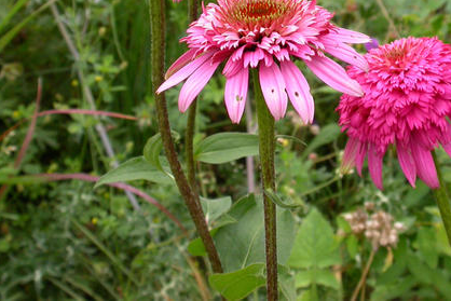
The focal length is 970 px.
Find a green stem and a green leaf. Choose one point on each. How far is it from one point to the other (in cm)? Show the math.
Green stem: at (163, 104), depth ≈ 39.3 cm
Green leaf: at (136, 173), depth ≈ 41.4 cm
Difference across the image ≈ 3.4 cm
Depth difference = 41.4 - 39.3 = 2.1 cm
Straight-line distance = √(difference across the image² + depth difference²) = √(3.4² + 2.1²) = 4.0 cm
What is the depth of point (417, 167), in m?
0.403
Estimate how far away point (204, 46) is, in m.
0.363
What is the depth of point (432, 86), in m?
0.396
